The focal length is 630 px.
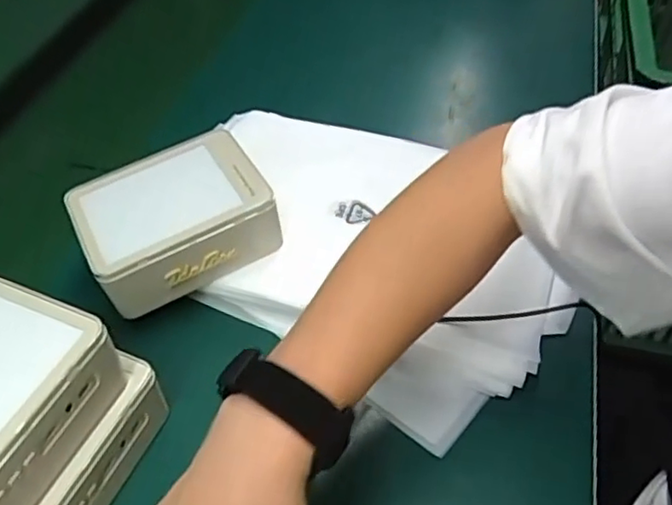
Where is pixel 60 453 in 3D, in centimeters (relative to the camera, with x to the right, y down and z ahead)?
(-15.2, 11.0, 34.4)

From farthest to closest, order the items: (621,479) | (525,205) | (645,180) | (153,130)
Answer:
(153,130) → (621,479) → (525,205) → (645,180)

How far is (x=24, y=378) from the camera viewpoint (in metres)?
0.385

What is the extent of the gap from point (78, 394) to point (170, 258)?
0.415ft

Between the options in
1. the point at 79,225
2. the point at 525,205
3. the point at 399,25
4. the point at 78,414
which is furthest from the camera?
the point at 399,25

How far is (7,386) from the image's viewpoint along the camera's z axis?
0.382 meters

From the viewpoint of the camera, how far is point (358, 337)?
0.958 ft

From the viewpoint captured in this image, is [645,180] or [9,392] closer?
[645,180]

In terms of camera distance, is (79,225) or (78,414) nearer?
(78,414)

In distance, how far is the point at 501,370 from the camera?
0.428m

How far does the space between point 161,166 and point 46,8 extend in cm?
76.9

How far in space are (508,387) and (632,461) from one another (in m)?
0.190

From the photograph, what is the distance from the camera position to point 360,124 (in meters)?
2.007

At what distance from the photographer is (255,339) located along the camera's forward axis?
48.0 centimetres

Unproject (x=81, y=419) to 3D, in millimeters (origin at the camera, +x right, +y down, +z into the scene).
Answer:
(-144, 95, 355)

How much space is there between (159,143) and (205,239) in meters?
1.105

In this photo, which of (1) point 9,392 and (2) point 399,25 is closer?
(1) point 9,392

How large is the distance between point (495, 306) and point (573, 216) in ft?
0.631

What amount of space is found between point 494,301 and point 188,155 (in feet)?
0.874

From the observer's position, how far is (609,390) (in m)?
0.560

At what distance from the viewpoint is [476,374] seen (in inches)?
16.92

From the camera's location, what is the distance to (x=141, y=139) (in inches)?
55.94

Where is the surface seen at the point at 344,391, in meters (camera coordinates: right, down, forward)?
(0.004, 0.064, 0.289)
